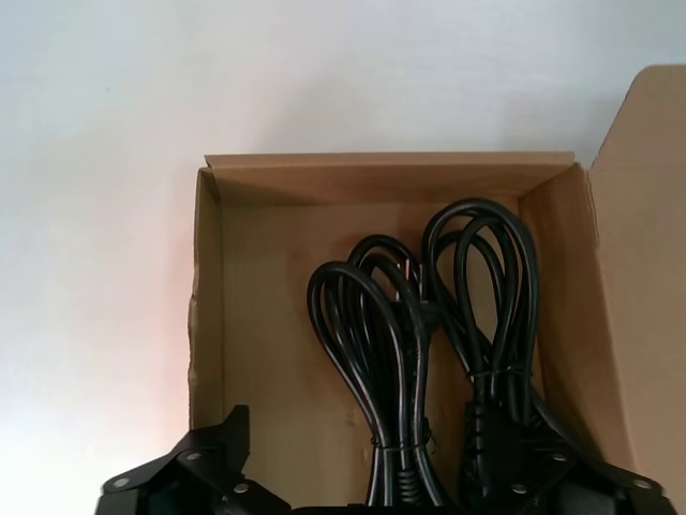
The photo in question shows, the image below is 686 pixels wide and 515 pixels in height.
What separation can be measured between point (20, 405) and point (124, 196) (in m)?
0.11

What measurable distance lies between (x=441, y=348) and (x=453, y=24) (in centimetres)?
20.7

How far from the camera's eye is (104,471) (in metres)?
0.19

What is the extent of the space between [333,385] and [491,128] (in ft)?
0.60

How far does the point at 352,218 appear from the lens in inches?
8.99

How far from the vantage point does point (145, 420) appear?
7.89 inches

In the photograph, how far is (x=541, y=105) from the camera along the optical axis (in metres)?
0.27

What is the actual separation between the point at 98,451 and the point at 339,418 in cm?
11.4

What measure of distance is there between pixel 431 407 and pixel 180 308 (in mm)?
138

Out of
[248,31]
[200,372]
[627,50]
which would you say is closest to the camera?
[200,372]

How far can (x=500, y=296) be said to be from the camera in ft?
0.69

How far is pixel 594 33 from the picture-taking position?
292 millimetres

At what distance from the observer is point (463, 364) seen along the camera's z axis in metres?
0.21

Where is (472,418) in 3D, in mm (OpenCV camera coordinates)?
(59, 74, 195)

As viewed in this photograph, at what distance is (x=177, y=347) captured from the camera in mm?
209

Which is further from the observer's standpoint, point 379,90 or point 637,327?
point 379,90

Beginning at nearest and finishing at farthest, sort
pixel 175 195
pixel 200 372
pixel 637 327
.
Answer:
pixel 200 372 < pixel 637 327 < pixel 175 195

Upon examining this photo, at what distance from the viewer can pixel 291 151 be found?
236 mm

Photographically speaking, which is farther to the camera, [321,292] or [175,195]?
[175,195]

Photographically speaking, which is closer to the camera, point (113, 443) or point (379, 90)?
point (113, 443)

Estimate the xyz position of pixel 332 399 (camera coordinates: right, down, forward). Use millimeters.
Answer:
(-6, 70, 210)

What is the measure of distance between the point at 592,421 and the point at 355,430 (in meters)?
0.11

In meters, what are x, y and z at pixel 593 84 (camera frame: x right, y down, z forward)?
(0.169, -0.120, 0.283)
